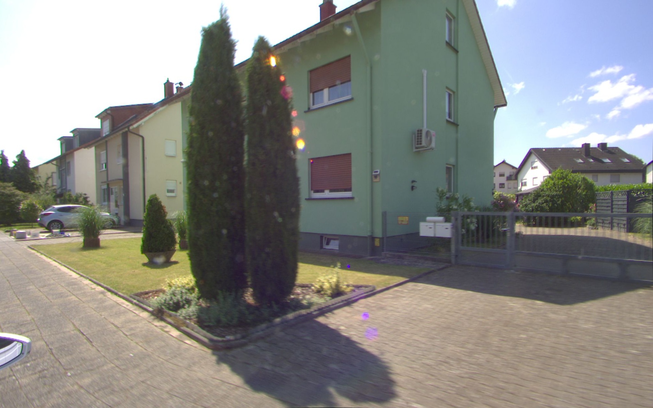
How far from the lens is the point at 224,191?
13.9 feet

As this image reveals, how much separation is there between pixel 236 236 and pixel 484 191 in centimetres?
1383

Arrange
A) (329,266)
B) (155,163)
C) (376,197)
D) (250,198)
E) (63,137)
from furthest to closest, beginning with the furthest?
1. (63,137)
2. (155,163)
3. (376,197)
4. (329,266)
5. (250,198)

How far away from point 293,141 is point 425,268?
445 centimetres

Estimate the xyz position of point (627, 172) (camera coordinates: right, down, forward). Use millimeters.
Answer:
(47233, -5634, 52479)

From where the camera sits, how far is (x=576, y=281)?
19.9 ft

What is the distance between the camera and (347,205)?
9773 mm

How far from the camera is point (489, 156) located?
15821 mm

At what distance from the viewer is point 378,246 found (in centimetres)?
898

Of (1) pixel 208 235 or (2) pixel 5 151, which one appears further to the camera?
(2) pixel 5 151

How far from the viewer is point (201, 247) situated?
4196 millimetres

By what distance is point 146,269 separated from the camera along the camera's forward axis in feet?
24.7

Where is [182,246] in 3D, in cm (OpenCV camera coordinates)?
(-492, 120, 1136)

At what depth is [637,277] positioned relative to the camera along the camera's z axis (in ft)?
18.6

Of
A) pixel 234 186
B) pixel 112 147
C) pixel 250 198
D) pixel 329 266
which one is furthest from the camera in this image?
pixel 112 147

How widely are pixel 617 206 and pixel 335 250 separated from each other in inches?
566

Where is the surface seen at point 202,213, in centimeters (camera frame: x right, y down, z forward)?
(-157, 3, 419)

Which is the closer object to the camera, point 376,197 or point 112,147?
point 376,197

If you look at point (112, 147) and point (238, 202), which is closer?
point (238, 202)

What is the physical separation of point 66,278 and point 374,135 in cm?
767

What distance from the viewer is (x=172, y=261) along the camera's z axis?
8681 millimetres

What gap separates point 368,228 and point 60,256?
8.59 meters

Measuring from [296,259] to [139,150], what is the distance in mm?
21668
